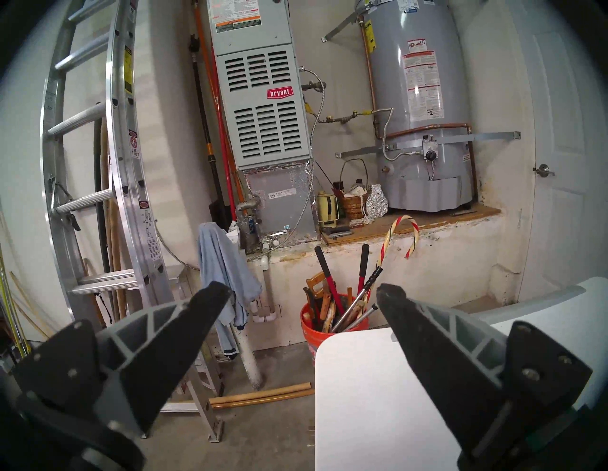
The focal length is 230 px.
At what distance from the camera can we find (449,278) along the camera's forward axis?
135.1cm

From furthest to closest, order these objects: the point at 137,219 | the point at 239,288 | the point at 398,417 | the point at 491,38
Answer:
the point at 491,38
the point at 239,288
the point at 137,219
the point at 398,417

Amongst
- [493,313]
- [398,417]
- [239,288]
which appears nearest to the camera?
[398,417]

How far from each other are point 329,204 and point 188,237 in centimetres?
78.8

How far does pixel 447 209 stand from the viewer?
1.369m

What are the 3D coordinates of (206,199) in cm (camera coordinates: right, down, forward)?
(-57.4, -20.8, 134.9)

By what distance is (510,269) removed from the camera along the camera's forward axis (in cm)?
127.4

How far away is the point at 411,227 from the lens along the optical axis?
4.055 ft

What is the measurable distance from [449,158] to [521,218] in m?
0.557

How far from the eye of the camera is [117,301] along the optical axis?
1.002m

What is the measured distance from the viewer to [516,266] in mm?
1223

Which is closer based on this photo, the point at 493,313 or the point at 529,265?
the point at 493,313

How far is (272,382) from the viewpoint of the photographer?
111.3cm

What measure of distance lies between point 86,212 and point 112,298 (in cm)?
45.8

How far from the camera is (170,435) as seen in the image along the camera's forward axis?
0.849 meters

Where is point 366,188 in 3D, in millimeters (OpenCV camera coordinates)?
(427, -302, 1511)

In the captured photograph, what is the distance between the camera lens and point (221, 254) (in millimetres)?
840

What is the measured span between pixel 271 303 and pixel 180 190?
2.418 feet

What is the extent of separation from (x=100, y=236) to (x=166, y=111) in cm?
66.9

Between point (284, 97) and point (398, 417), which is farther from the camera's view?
point (284, 97)

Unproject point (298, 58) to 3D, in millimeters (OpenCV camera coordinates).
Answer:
(-31, -1296, 1562)

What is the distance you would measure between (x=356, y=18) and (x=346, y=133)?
0.776 meters

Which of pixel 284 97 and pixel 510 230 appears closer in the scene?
pixel 284 97
